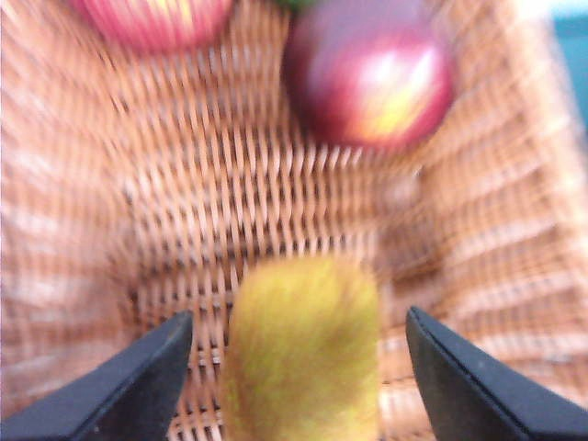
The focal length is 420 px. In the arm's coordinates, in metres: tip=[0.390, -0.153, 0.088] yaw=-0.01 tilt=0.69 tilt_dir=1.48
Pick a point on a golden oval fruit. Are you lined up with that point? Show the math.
Golden oval fruit: at (303, 349)
Spot straight below the gripper: (303, 322)
Error right in the image ≈ -0.001 m
Error up in the image ≈ -0.008 m
Image right, in the arm's axes = (cos(yaw), sin(yaw)) = (cos(-0.01), sin(-0.01)) = (1.000, -0.010)
Image up, in the arm's axes = (-sin(yaw), cos(yaw)) = (0.010, 1.000)
Move = error right × image right + error up × image up = -0.001 × (1.000, -0.010) + (-0.008) × (0.010, 1.000) = (-0.001, -0.008) m
Target = tip + move = (0.390, -0.153) + (-0.001, -0.008) = (0.389, -0.161) m
Distance to move = √((-0.001)² + (-0.008)²) = 0.008 m
Lined up (within 0.02 m)? 0.008 < 0.02, so yes
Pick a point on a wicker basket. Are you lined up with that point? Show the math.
Wicker basket: at (185, 203)
Spot straight below the gripper: (303, 322)
Error right in the image ≈ -0.049 m
Error up in the image ≈ 0.056 m
Image right, in the arm's axes = (cos(yaw), sin(yaw)) = (cos(-0.01), sin(-0.01)) = (1.000, -0.010)
Image up, in the arm's axes = (-sin(yaw), cos(yaw)) = (0.010, 1.000)
Move = error right × image right + error up × image up = -0.049 × (1.000, -0.010) + 0.056 × (0.010, 1.000) = (-0.048, 0.056) m
Target = tip + move = (0.390, -0.153) + (-0.048, 0.056) = (0.342, -0.097) m
Distance to move = √((-0.048)² + 0.056²) = 0.074 m
Lined up (within 0.02 m)? 0.074 ≥ 0.02, so no
